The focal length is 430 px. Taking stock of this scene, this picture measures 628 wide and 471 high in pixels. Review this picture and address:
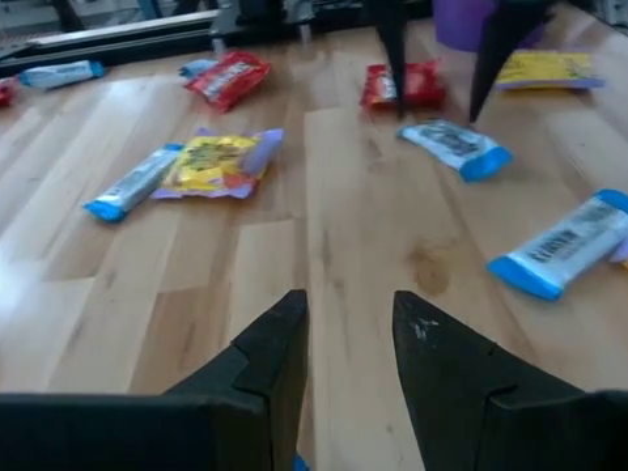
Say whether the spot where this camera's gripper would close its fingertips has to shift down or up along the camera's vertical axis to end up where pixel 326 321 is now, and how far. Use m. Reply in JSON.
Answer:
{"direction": "down", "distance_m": 0.023}

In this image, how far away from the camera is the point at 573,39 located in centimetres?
41.6

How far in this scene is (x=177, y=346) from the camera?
0.213 m

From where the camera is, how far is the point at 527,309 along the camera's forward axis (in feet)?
0.659

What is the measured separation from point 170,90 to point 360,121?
22.7 cm

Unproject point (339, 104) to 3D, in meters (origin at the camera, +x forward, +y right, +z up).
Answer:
(0.381, 0.023, 0.118)

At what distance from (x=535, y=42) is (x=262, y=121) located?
0.944 feet

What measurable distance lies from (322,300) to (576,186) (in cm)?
17.4

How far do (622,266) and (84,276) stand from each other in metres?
0.301

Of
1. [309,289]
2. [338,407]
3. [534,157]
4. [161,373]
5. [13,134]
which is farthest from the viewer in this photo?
[13,134]

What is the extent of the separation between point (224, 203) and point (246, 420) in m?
0.263

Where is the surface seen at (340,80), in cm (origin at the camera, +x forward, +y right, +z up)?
(41.8, 2.6, 15.3)

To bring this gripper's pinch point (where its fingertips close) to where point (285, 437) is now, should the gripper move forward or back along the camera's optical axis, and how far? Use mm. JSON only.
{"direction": "back", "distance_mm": 40}

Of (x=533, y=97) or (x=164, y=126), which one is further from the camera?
(x=164, y=126)

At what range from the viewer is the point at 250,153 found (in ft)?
1.011

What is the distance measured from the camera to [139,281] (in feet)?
0.821

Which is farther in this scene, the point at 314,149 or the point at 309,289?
the point at 314,149

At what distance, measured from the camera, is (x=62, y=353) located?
21.9 cm

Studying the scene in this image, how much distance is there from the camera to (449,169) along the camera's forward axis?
289 millimetres

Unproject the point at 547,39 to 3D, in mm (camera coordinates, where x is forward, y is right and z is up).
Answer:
(425, 236, 198)

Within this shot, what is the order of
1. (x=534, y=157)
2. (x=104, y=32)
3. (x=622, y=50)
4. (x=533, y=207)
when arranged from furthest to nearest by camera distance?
(x=104, y=32) > (x=622, y=50) > (x=534, y=157) > (x=533, y=207)

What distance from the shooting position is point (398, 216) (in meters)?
0.261

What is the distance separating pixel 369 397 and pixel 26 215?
290mm

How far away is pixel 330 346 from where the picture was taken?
201mm

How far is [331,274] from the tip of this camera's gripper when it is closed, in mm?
126

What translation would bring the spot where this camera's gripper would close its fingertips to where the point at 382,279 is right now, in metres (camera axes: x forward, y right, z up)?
(0.118, 0.026, -0.003)
